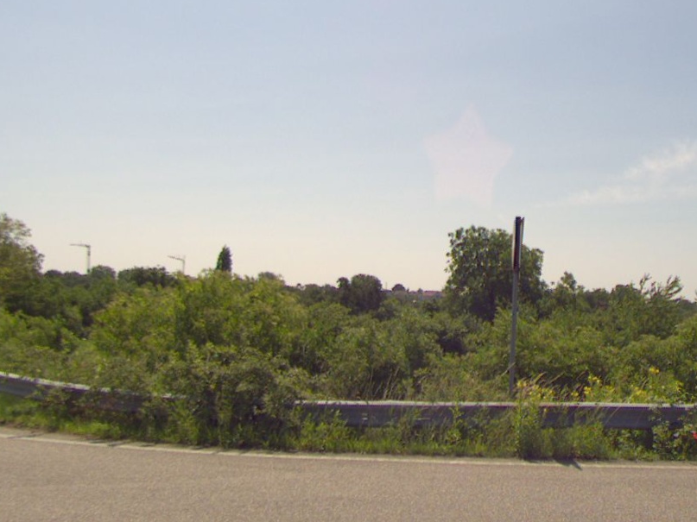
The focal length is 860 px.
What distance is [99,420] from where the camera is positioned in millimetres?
11642

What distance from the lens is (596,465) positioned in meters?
8.45

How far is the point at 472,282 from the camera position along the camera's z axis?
76.4 m

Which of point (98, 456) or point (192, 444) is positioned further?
point (192, 444)

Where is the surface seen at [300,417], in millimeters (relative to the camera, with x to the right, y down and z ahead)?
(-553, 1812, 10307)

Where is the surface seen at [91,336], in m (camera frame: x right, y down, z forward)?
(-4.70, 1.38, 16.40)

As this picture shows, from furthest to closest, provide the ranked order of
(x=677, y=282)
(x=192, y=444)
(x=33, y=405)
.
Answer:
(x=677, y=282), (x=33, y=405), (x=192, y=444)

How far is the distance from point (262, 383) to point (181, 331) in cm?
595

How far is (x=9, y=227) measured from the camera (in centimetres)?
5975

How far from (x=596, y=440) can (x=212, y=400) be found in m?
4.59

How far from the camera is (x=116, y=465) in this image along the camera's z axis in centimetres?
886

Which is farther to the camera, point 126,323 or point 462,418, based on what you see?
point 126,323

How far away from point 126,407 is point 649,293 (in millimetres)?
60299

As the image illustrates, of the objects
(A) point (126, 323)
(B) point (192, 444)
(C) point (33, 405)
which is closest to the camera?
(B) point (192, 444)

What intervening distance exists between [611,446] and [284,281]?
8.93 m

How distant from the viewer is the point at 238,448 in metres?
9.91

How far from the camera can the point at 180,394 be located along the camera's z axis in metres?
11.0

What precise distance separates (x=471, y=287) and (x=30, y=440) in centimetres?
6959

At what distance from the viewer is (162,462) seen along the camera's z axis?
901 cm

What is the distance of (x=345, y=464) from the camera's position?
866 cm

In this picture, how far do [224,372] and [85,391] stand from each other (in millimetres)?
2066

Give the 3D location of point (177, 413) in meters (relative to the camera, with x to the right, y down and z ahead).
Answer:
(-2.07, 1.81, 10.69)
